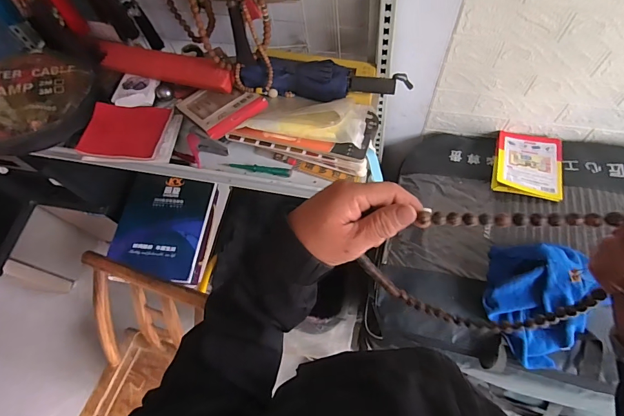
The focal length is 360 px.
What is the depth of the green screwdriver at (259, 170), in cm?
72.1
